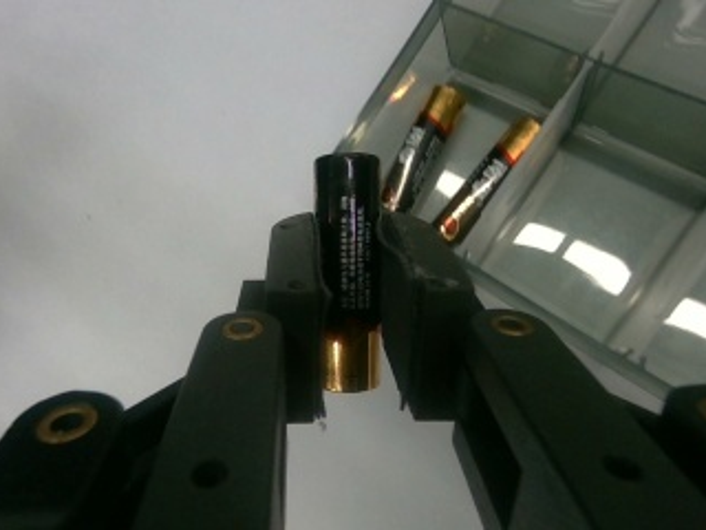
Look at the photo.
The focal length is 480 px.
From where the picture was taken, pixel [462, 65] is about 0.18 metres away.
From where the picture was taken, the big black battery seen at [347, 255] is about 0.09 metres away.
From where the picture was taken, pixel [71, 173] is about 0.24 metres away.
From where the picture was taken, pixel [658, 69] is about 0.17 metres away.
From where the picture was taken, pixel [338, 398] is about 0.18 metres away.
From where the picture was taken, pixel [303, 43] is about 0.21 metres away.
